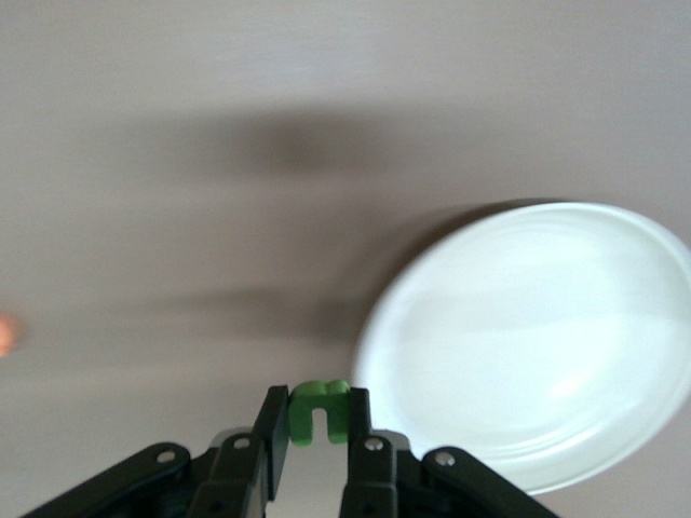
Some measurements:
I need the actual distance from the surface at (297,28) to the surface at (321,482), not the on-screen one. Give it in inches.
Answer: 11.0 in.
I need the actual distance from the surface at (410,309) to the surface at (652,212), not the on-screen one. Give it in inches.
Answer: 5.7 in.
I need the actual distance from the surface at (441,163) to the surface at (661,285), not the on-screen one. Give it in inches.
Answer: 5.7 in.
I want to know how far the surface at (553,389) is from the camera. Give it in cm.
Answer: 26.7 cm.
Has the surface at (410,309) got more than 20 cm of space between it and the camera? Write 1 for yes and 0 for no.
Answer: 1
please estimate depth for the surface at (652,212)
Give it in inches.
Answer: 9.1 in.
